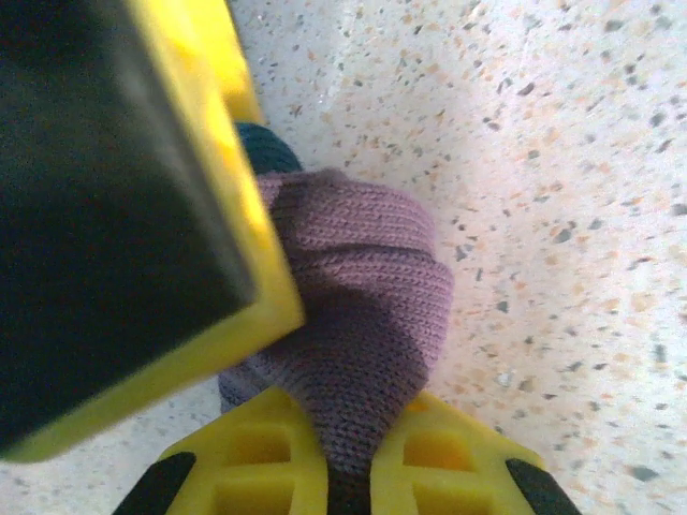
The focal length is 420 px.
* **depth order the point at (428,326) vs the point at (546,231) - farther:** the point at (546,231)
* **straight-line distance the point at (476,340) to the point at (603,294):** 1.3 inches
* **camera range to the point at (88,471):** 7.1 inches
